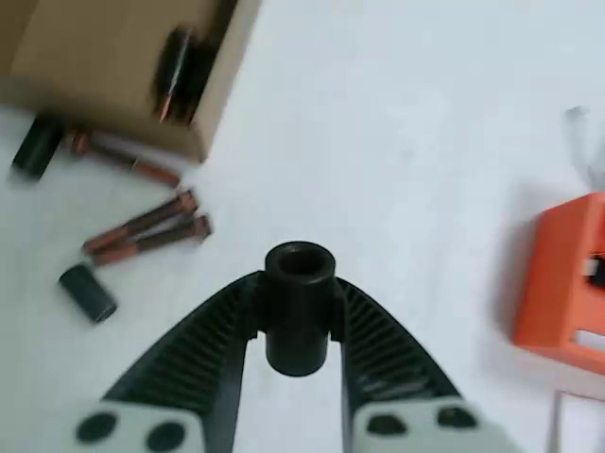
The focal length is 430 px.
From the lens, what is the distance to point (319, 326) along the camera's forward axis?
0.126 metres

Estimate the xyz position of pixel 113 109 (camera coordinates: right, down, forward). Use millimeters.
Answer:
(-111, -66, 241)

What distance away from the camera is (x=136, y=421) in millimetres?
75

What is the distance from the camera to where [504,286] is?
30.0 cm

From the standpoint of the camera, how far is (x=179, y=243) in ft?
0.915

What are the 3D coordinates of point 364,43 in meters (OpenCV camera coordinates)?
(0.040, -0.137, 0.319)

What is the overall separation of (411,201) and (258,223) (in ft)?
0.359

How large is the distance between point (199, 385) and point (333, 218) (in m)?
0.214

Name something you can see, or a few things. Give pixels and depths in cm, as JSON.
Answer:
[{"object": "orange bin", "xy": [567, 284], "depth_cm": 26.1}, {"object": "upright black sleeve", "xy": [300, 302], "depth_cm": 11.9}, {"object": "cardboard box", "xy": [114, 57], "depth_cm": 29.3}]

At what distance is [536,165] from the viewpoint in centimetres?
32.0

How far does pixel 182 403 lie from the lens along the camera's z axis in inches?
3.24

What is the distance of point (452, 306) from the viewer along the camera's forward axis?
0.293 meters

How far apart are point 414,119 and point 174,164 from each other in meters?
0.174

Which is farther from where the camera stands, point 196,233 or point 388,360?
point 196,233

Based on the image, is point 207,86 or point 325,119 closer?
point 207,86

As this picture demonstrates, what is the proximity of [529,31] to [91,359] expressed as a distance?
39.3cm

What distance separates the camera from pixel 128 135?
0.274m
